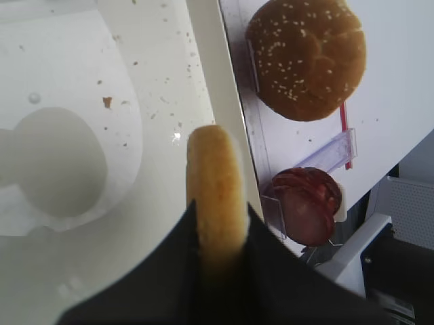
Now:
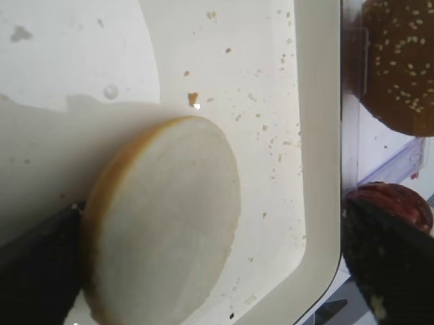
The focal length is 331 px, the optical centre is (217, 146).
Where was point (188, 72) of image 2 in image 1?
[100, 81]
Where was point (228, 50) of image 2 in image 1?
[135, 63]
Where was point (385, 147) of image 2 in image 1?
[310, 140]
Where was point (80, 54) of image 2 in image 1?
[7, 71]
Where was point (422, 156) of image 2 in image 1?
[351, 147]
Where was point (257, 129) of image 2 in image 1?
[173, 126]
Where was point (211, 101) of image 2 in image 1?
[125, 103]
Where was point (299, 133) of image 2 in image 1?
hidden
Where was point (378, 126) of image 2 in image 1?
[298, 122]
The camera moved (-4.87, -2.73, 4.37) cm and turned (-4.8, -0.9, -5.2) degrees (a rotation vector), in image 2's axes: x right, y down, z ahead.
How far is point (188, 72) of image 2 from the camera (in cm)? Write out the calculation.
Match in image 1: (100, 81)
Lens distortion: small
With the camera's turn undone = (100, 81) rotated by (4.8, 0.9, 5.2) degrees = (111, 42)
Parallax in x = 111 - 188 = -77 px
Pixels from centre = 111 - 217 = -106 px
Depth = (focal length * move right - pixels from centre * move ahead) / parallax = (331 * (-4.87) - (-106) * 4.37) / (-77) = (-1611.97 - (-463.22)) / (-77) = -1148.75 / (-77) = 14.9 cm
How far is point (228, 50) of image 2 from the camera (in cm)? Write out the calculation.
Match in image 1: (135, 63)
Lens distortion: small
With the camera's turn undone = (135, 63) rotated by (4.8, 0.9, 5.2) degrees = (148, 26)
Parallax in x = 148 - 228 = -80 px
Pixels from centre = 148 - 217 = -69 px
Depth = (focal length * move right - pixels from centre * move ahead) / parallax = (331 * (-4.87) - (-69) * 4.37) / (-80) = (-1611.97 - (-301.53)) / (-80) = -1310.44 / (-80) = 16.4 cm
